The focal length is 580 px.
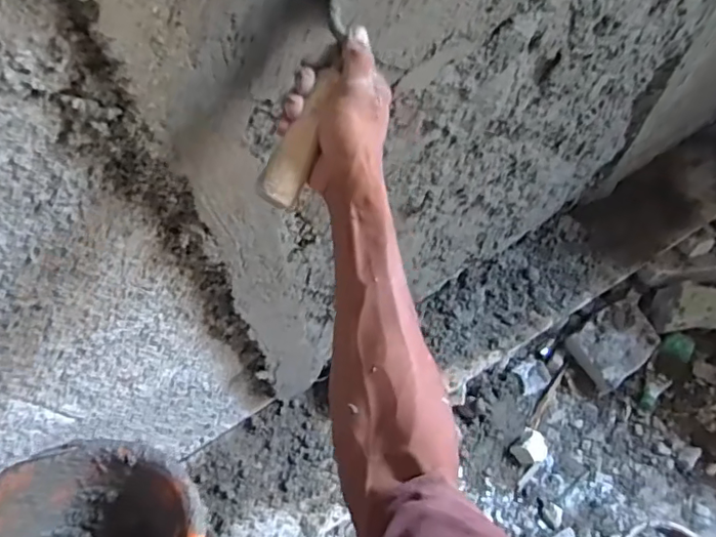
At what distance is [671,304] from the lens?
1509mm

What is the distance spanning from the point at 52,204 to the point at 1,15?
0.609 feet

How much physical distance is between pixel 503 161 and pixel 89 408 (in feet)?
2.577

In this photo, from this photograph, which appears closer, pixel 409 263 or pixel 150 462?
pixel 150 462

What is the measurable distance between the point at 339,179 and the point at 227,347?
666mm

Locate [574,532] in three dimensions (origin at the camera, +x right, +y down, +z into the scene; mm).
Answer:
(522, 636, 1392)

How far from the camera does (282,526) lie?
4.429ft

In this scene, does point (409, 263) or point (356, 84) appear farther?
point (409, 263)

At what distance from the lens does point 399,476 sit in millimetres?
393

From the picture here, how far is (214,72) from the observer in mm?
469

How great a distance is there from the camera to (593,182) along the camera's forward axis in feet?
4.625

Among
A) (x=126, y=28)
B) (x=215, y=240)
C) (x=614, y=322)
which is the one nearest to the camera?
(x=126, y=28)

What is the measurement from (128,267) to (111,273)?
0.019 metres

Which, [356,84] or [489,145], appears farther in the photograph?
[489,145]

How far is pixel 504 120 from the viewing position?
844mm

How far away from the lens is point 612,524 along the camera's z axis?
1.389 metres

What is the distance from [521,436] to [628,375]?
32.9cm

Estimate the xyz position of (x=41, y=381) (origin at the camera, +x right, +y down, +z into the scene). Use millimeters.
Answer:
(-413, 148, 762)

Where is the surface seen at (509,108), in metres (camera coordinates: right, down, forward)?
(0.216, -0.228, 0.822)

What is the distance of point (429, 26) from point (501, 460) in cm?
117.6

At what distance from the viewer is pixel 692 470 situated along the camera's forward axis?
4.749 feet

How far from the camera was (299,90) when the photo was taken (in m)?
0.446

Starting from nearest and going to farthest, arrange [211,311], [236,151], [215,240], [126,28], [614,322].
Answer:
[126,28] < [236,151] < [215,240] < [211,311] < [614,322]
